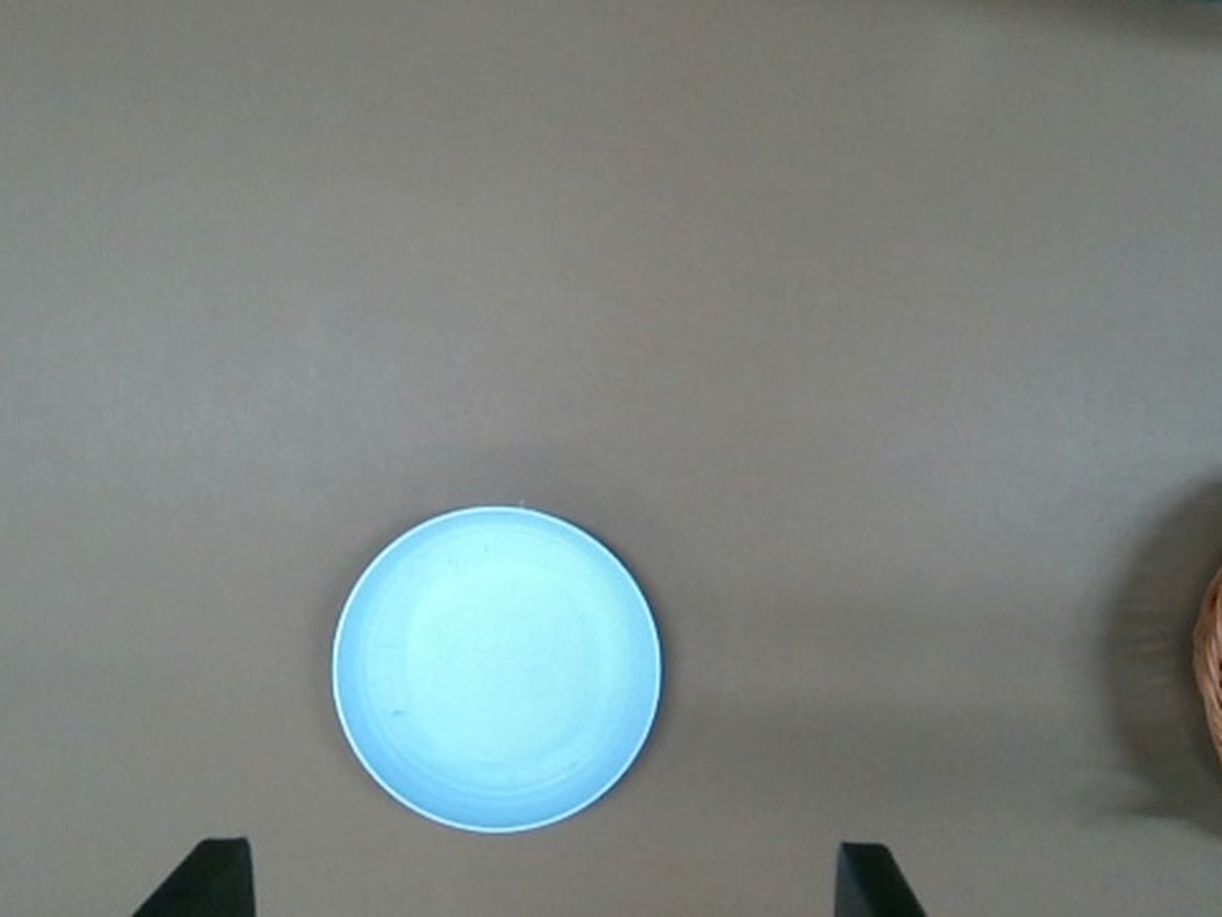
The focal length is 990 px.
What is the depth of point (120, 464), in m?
0.61
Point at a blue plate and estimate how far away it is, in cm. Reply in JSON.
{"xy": [500, 645], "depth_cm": 61.4}
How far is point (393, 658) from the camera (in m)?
0.61
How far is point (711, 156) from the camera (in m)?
0.61
